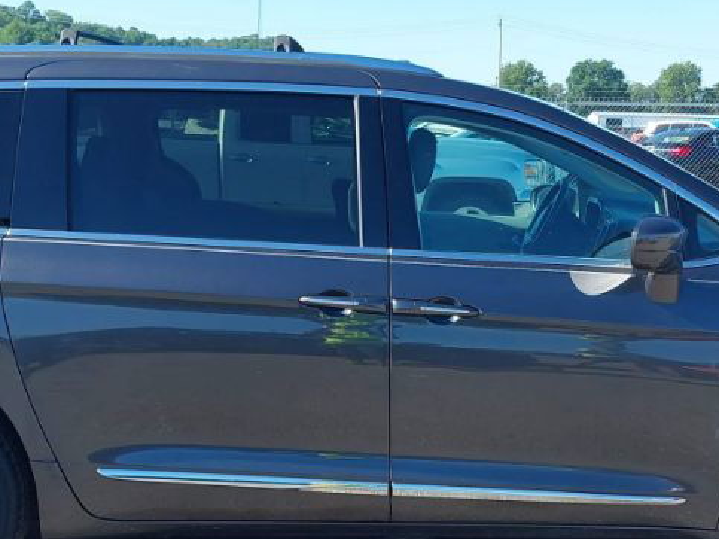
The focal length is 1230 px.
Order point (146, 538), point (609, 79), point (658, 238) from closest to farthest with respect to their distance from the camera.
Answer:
point (658, 238) < point (146, 538) < point (609, 79)

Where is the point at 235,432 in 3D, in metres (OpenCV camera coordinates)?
(-0.42, 0.55, 4.13)

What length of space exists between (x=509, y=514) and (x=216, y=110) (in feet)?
5.60

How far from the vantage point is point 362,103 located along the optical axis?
4.26 metres

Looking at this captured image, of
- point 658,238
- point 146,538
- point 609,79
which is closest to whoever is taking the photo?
point 658,238

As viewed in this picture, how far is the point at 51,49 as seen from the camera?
4513 mm

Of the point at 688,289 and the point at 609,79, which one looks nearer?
the point at 688,289

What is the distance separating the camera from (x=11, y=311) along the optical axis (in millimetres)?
4091

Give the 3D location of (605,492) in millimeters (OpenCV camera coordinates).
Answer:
(836, 757, 4120)

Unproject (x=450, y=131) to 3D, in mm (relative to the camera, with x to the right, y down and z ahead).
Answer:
(316, -475, 4279)

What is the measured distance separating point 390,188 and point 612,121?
2572 centimetres

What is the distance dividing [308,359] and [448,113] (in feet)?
3.23

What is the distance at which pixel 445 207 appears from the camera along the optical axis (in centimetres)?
423

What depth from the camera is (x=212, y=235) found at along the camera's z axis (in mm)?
4155

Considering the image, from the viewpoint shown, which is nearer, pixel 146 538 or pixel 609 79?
pixel 146 538

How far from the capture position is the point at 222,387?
409cm

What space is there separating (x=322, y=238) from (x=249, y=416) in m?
0.64

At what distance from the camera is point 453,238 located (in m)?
4.17

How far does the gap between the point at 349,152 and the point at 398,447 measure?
1.02 m

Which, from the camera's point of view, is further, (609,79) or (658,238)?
(609,79)

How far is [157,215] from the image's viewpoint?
13.7 ft

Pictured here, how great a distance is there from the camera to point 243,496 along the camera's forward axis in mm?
4142

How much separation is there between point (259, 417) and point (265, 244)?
58 cm
